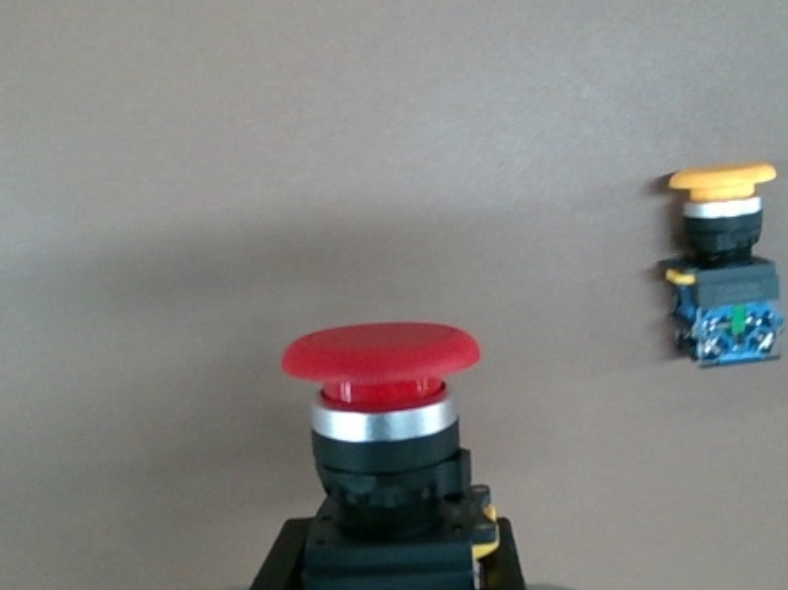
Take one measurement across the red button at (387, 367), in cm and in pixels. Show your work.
Real size ≈ 3.6 cm
Opposite edges: (282, 367), (468, 367)
Size in pixels = 468 - 282 = 186 px
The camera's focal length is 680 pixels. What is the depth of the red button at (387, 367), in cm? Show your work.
Distance from the camera = focal length × real size / size in pixels = 680 × 3.6 / 186 = 13.2 cm
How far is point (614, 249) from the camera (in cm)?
29.0
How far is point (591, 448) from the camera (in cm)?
30.5
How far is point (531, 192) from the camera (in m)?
0.28
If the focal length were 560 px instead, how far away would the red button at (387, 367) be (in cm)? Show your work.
Distance from the camera = focal length × real size / size in pixels = 560 × 3.6 / 186 = 10.8 cm
